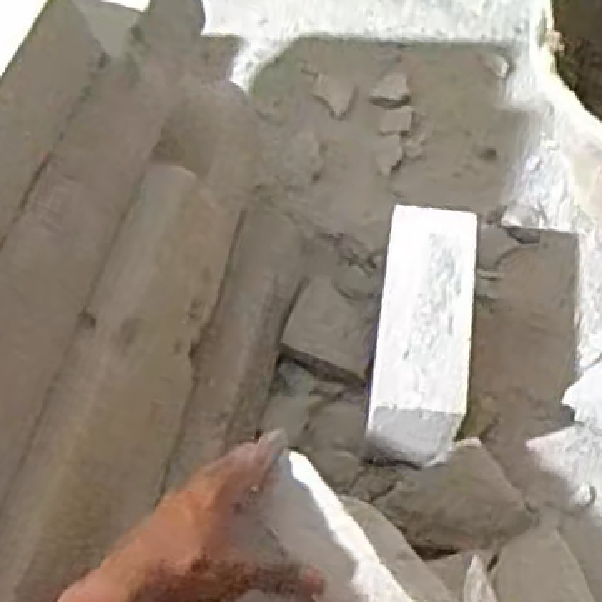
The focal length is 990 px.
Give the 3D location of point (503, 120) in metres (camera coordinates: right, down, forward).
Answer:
(0.218, -0.195, 1.050)

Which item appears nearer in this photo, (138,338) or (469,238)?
(138,338)

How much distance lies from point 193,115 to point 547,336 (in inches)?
15.10

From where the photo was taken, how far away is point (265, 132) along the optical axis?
3.560 ft

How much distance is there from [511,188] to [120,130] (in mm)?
438

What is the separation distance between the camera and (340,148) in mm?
1071

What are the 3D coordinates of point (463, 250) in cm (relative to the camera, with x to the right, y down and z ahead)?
(14.1, -4.4, 84.9)

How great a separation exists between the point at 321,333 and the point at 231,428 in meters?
0.144

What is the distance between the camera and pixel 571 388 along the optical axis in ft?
2.869

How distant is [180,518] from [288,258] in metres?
0.415

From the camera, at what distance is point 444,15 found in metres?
1.160

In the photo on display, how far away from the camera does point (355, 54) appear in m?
1.130

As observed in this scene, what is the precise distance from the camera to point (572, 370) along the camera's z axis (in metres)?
0.895

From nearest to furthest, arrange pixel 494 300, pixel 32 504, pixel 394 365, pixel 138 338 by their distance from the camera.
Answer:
pixel 32 504 < pixel 138 338 < pixel 394 365 < pixel 494 300

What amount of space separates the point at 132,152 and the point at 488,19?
0.565 metres

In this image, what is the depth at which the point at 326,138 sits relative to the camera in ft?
3.548

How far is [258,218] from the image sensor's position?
0.982 m

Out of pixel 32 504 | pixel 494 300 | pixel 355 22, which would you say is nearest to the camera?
pixel 32 504

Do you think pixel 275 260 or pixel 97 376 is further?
pixel 275 260

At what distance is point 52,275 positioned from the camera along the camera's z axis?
0.685m

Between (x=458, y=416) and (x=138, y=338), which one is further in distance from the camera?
(x=458, y=416)

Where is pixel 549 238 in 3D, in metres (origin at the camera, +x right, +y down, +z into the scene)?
(0.249, -0.063, 0.967)

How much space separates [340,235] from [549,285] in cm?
21.8
